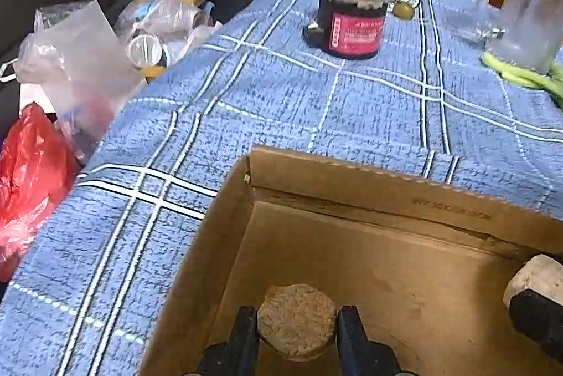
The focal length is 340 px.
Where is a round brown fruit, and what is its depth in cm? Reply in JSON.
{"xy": [298, 320], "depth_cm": 11.0}
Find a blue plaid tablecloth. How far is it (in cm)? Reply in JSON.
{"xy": [356, 103], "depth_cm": 22.6}
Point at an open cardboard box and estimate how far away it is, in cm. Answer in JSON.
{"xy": [411, 198], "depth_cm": 15.2}
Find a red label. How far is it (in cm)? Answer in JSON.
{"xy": [353, 20], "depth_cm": 23.1}
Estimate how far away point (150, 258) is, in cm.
15.7
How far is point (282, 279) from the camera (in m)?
0.16
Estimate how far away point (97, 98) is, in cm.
47.2
